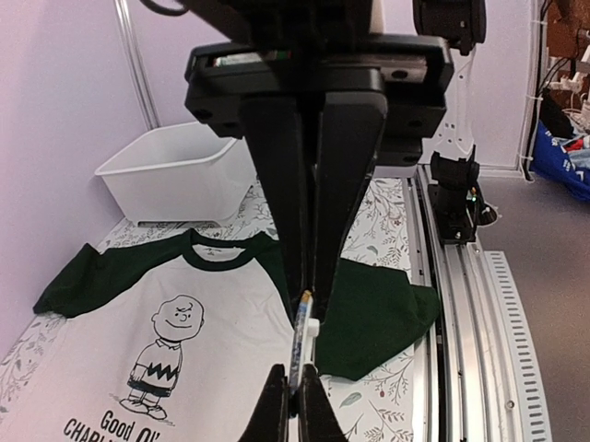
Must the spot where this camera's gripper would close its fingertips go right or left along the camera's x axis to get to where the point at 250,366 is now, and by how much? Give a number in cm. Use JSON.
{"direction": "left", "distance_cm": 5.5}

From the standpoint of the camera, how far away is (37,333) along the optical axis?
445mm

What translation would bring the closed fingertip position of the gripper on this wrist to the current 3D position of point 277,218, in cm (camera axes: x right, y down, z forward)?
(-0.5, -5.2, 1.0)

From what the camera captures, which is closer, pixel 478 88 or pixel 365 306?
pixel 365 306

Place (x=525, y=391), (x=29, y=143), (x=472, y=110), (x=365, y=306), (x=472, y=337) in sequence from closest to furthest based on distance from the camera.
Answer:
1. (x=525, y=391)
2. (x=472, y=337)
3. (x=365, y=306)
4. (x=29, y=143)
5. (x=472, y=110)

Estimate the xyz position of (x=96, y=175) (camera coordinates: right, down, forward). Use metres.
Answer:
(-0.486, -0.101, 0.671)

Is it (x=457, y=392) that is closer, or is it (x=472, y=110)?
(x=457, y=392)

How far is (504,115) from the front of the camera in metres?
0.617

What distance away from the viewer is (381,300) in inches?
16.80

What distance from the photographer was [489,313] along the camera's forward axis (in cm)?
37.4

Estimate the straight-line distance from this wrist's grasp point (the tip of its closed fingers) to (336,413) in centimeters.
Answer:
28.2

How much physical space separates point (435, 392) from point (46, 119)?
842 millimetres

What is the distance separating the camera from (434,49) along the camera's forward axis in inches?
3.61

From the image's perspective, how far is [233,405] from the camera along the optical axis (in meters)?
0.331

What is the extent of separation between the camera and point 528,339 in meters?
0.322

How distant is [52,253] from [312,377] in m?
0.702

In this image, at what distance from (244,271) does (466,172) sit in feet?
1.366

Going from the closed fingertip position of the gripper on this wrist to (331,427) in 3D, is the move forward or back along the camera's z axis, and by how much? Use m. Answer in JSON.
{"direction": "back", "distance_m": 0.033}

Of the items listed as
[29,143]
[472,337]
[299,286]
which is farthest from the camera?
[29,143]

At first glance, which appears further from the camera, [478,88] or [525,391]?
[478,88]

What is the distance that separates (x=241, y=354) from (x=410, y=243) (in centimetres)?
34.1

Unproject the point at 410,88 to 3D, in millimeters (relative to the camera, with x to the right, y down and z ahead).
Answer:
(45, -48, 106)

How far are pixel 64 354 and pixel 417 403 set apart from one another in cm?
54.7

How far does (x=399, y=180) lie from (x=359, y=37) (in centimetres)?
65.8

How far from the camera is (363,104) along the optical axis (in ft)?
0.293

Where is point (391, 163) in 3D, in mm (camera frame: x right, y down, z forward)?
(48, -26, 146)

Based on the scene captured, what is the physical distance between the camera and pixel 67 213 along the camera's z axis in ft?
1.932
